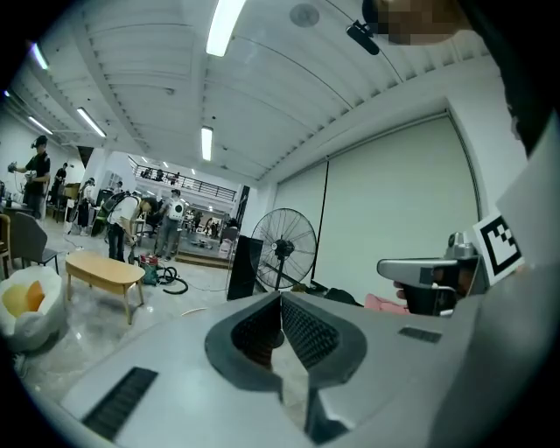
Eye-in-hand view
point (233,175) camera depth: 401 cm
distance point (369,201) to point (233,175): 393 cm
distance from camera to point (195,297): 168 cm
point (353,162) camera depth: 158 cm
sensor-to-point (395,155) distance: 108 cm
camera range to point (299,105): 144 cm
